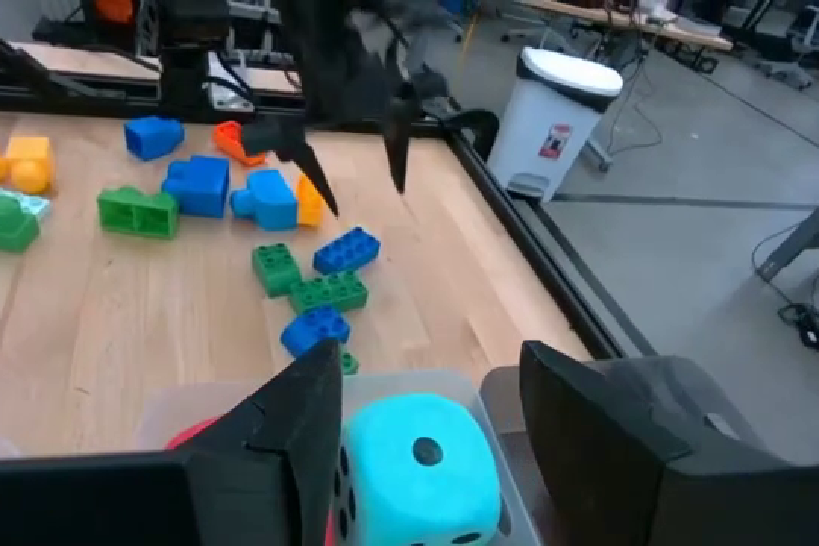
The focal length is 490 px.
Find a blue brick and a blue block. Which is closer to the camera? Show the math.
Blue brick: pixel (351, 251), depth ≈ 47.4 cm
Blue block: pixel (152, 134), depth ≈ 52.2 cm
Depths: 47.4 < 52.2
Closer to the camera: blue brick
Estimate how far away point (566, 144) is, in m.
2.129
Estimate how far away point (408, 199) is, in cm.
59.4
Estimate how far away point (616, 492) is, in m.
0.069
